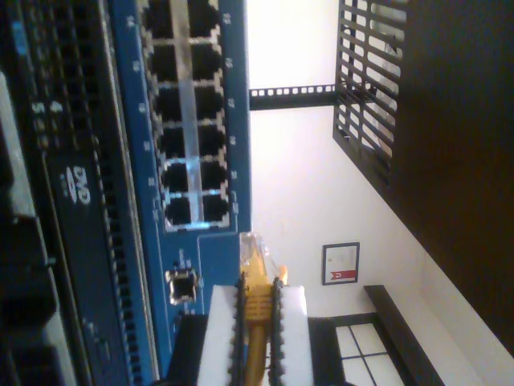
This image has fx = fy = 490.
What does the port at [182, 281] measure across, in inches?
Somewhere near 0.5in.

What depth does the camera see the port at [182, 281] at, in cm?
The depth is 20.0cm.

